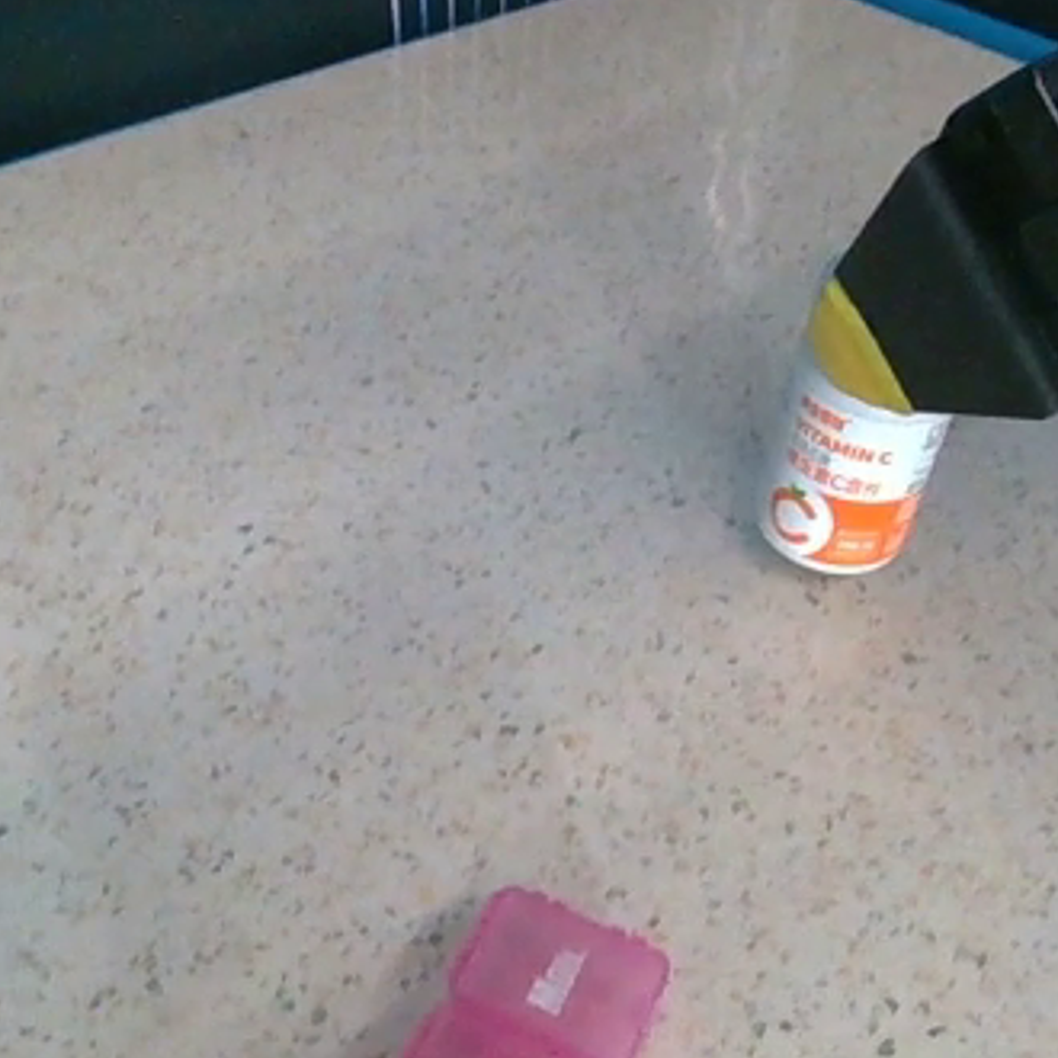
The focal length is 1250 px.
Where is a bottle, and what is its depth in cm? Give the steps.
Position in the image: (848, 460)
Edge pixels: (785, 413), (931, 461)
Apparent size = √((931 - 785)² + (461 - 413)²) = 154 px
Actual size ≈ 4.0 cm
Distance = focal length × actual size / apparent size = 1250 × 4.0 / 154 = 32.5 cm
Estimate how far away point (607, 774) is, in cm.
30.8
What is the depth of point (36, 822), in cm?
29.1
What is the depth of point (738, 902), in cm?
28.3
